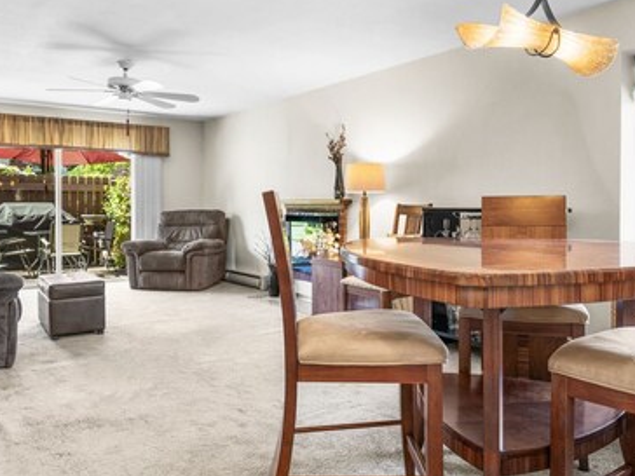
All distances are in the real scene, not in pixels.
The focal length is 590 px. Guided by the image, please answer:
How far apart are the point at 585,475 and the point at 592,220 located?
6.46ft

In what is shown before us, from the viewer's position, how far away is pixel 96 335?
15.3ft

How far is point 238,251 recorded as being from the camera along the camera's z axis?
787 cm

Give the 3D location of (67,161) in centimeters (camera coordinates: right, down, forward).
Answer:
(-327, -101, 783)

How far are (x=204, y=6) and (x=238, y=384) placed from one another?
7.68 ft

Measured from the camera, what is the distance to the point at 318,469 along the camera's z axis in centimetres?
224

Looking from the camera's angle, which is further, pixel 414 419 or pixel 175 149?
pixel 175 149

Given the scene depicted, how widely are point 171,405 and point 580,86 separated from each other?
3.11m

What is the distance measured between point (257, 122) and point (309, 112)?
1.15 meters

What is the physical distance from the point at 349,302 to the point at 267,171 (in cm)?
333

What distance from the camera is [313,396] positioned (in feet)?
10.3

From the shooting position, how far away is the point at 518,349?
102 inches

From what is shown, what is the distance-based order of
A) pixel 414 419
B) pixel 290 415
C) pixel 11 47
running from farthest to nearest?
pixel 11 47
pixel 414 419
pixel 290 415

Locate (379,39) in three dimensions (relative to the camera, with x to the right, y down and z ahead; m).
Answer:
(0.47, -1.50, 4.41)

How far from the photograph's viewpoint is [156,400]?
3113mm

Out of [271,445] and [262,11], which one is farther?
[262,11]

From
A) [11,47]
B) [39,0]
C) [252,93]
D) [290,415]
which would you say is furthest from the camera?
[252,93]

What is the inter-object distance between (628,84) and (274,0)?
7.37 ft

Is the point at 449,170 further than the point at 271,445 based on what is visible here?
Yes

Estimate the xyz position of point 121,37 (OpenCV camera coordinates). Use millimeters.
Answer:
(-1449, -1486, 4408)

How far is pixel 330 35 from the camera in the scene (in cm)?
434

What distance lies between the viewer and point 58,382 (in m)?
3.45

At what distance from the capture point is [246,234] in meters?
7.69
